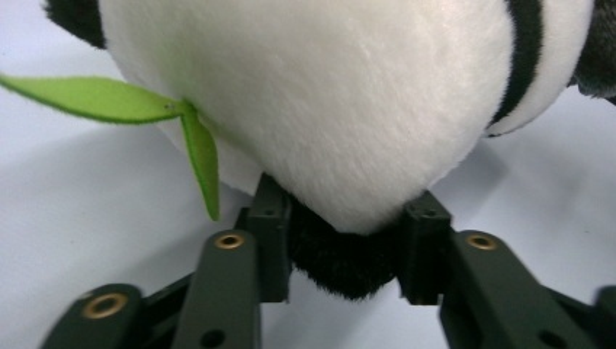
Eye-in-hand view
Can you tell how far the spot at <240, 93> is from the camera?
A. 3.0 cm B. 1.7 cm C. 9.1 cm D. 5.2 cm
C. 9.1 cm
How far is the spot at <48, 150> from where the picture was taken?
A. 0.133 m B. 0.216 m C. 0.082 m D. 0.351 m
A. 0.133 m
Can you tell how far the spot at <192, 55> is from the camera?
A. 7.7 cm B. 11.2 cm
A. 7.7 cm
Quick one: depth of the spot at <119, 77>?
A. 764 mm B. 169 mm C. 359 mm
B. 169 mm
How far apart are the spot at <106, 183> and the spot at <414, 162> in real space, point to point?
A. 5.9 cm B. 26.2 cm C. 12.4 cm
C. 12.4 cm
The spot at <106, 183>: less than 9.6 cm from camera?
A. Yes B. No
B. No
